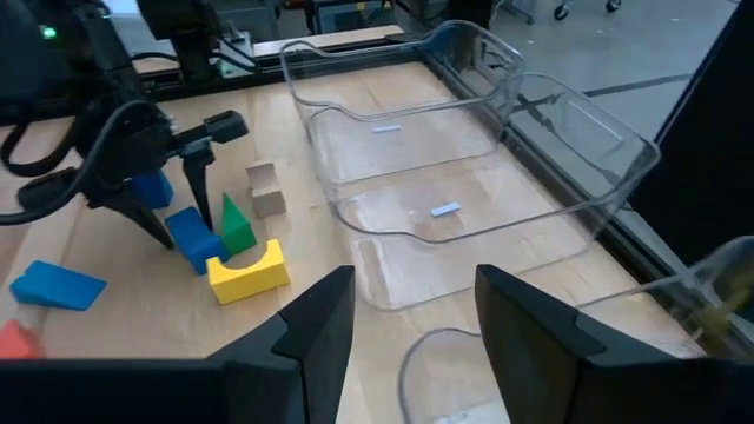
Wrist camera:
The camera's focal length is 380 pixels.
If the arm must approach the green block at column 237, row 236 from the side without crossing over the blue block at column 51, row 286 in the image, should it come from the right or left?
A. left
B. right
Answer: B
Would the red block at column 19, row 343 have to move rightward in the picture to reach its centre?
A. no
B. yes
Answer: B
If you tore the picture into two strips with a vertical tear separating the yellow block at column 237, row 284 from the red block at column 19, row 343, which strip would the yellow block at column 237, row 284 be on, the left or right strip?
A. right
B. left
Answer: A
If a plate must go to the right of both the yellow block at column 237, row 284 and the blue block at column 51, row 286 in the image, which one must it go beside, the yellow block at column 237, row 284 or the blue block at column 51, row 286?
A. the yellow block
B. the blue block
Answer: A
Measuring the gap starting at the gripper and ending at the green block at column 237, row 236, which direction would the ruler point, from the camera's view, left or right?
A. left
B. right
Answer: A
